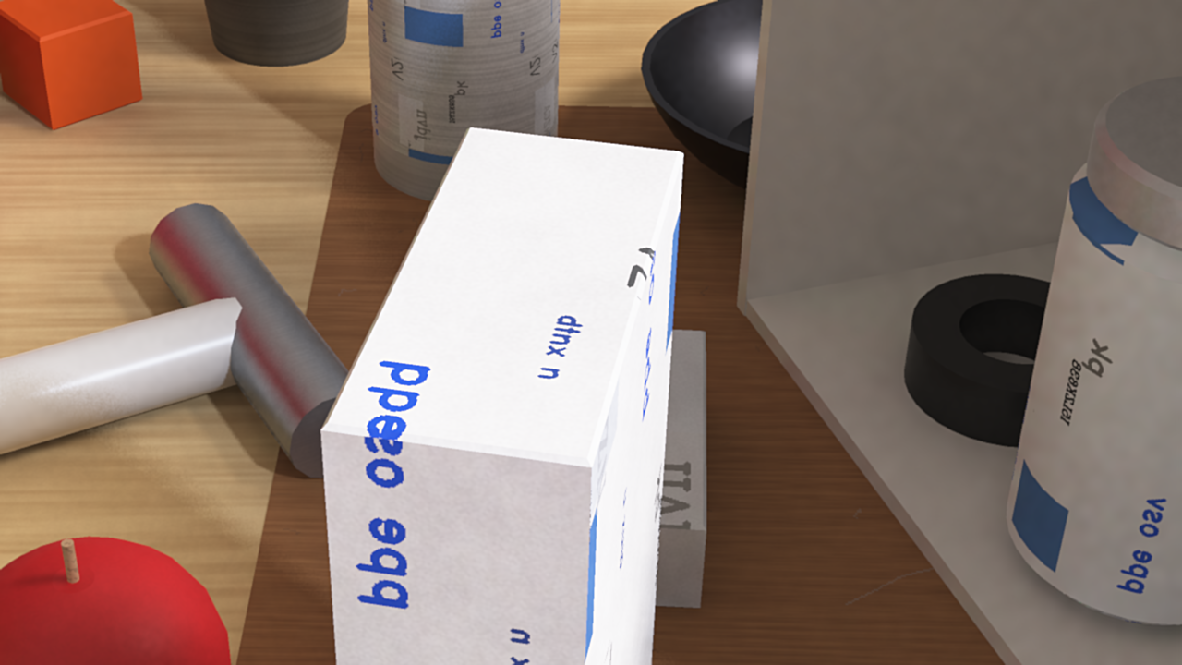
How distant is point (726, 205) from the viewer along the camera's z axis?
64.9cm

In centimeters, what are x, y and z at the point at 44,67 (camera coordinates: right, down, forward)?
(-18.7, -9.1, 66.3)

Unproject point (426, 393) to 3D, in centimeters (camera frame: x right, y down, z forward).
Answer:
(-2.3, 0.9, 27.1)

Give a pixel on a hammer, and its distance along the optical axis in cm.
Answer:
[186, 350], 53.7 cm

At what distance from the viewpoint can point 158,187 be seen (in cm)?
64.9

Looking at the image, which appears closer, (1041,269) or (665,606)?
(665,606)

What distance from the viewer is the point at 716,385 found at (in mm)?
566

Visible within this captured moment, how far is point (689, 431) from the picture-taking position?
0.503 meters

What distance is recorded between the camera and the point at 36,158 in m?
0.662

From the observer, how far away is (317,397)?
0.513m

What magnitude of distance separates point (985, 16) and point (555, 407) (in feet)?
1.096

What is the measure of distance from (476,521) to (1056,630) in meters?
0.250

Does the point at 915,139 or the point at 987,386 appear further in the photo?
the point at 915,139

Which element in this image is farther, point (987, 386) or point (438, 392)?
point (987, 386)

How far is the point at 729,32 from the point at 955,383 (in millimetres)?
210

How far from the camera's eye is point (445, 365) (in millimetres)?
276

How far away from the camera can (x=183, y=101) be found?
2.290 feet

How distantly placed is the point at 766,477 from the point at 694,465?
4.6 cm
